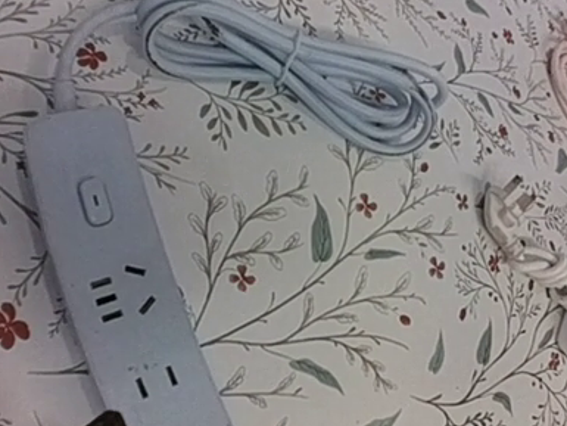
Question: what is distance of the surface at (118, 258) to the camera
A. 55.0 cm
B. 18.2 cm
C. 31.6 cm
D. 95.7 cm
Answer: B.

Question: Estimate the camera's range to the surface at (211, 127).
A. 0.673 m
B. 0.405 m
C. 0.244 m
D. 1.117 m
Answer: C.

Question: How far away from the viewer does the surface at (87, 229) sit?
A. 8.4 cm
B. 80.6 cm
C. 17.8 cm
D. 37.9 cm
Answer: C.

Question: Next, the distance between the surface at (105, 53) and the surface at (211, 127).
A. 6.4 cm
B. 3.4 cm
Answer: A.

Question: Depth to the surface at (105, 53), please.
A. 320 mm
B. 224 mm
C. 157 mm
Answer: B.

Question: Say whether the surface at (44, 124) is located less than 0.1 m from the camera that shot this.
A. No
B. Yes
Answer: A.

